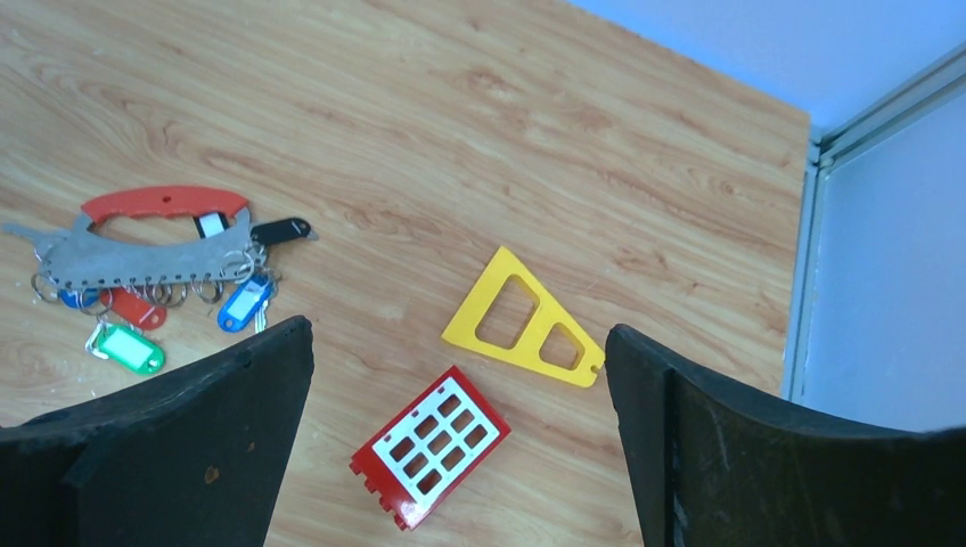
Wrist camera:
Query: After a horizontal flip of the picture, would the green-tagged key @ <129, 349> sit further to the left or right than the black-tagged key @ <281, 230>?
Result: right
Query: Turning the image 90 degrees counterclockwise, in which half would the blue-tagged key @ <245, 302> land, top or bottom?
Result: bottom
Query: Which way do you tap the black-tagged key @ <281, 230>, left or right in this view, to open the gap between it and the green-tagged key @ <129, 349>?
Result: right
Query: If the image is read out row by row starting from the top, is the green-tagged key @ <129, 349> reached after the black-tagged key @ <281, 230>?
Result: yes
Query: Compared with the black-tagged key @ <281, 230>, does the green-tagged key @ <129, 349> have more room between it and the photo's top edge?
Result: yes
